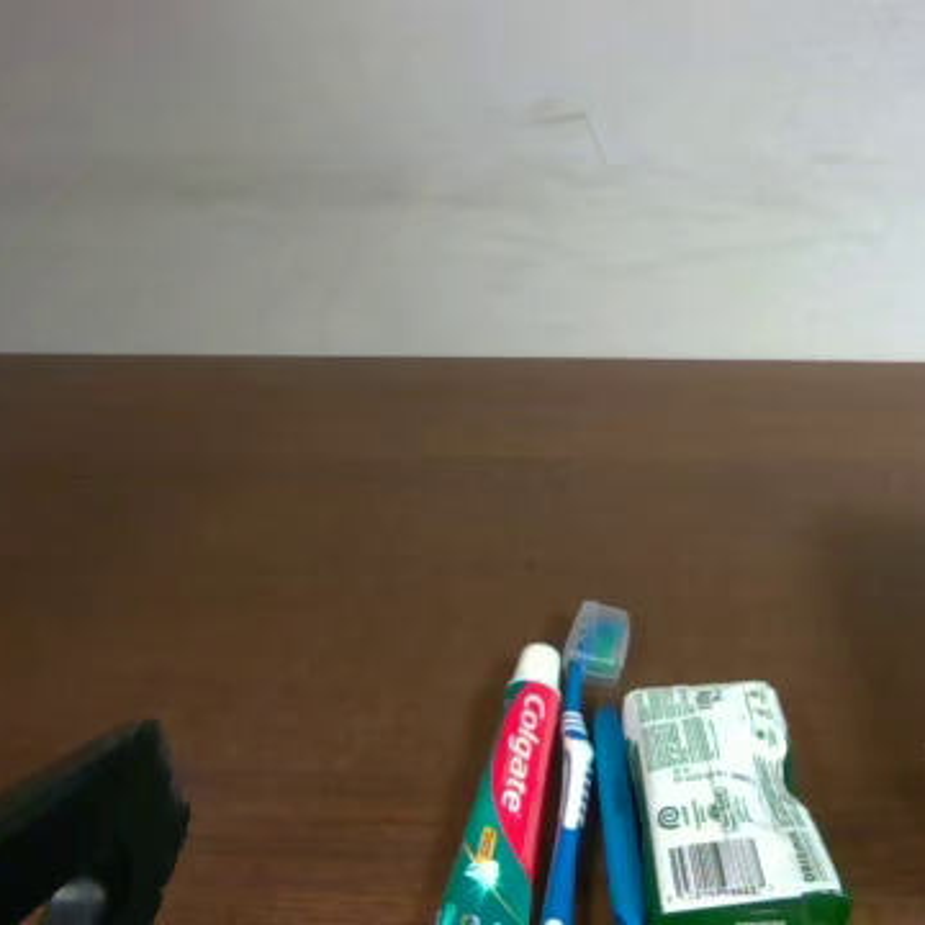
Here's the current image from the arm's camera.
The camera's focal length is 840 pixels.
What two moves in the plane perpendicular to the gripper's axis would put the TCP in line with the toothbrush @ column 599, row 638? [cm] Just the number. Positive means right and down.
[0.5, 14.1]
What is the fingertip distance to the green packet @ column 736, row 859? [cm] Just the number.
16.7
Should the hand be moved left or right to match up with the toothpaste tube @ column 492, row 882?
left
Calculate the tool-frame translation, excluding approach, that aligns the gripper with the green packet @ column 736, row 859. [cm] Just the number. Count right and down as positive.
[4.3, 13.2]
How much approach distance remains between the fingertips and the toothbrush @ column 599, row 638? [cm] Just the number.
20.3
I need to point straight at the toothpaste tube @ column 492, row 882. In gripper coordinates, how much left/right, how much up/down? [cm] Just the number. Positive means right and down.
[-2.8, 14.7]
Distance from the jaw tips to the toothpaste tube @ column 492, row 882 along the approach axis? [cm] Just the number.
9.6
